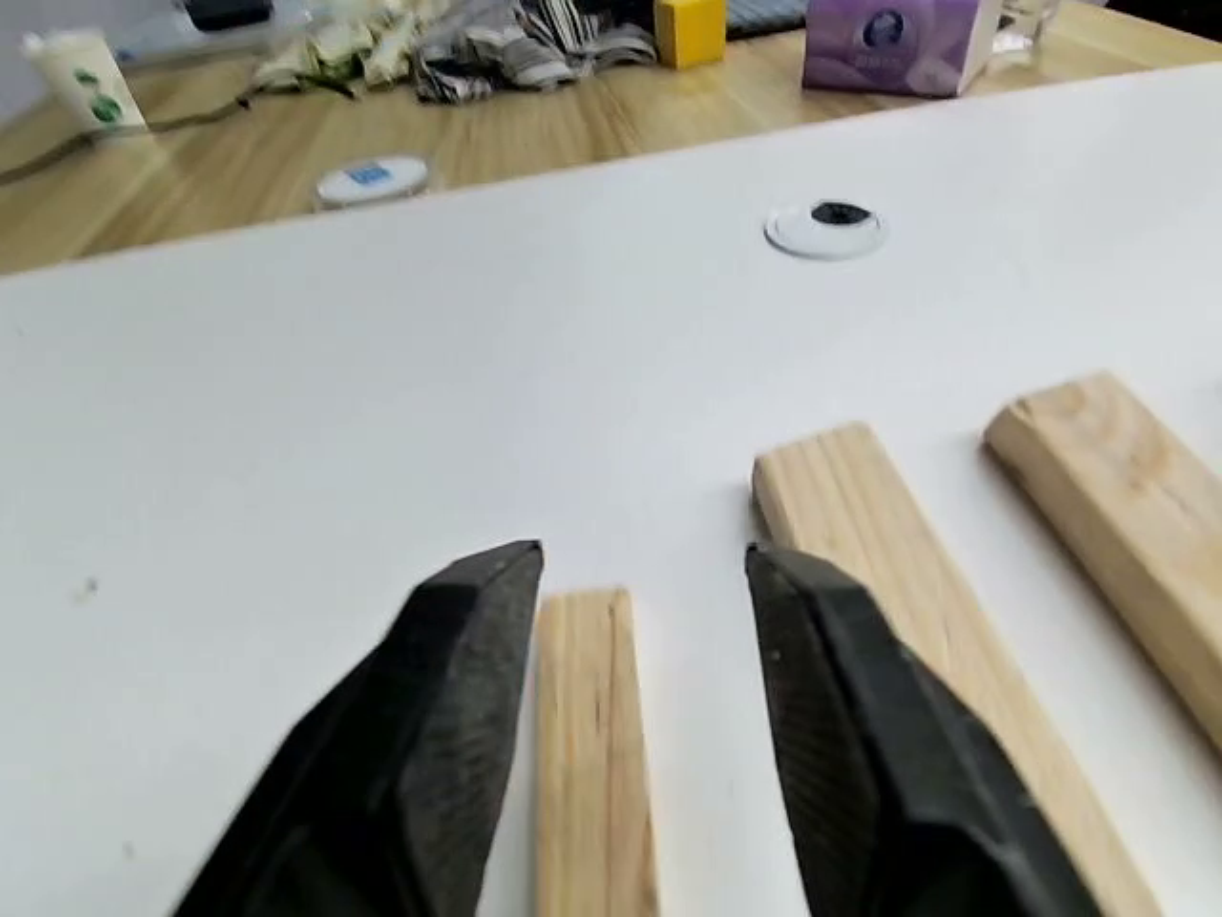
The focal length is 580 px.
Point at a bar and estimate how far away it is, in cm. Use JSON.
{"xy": [592, 767], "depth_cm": 12.7}
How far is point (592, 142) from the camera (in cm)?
41.3
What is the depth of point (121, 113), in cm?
54.3
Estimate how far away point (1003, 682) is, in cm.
13.0
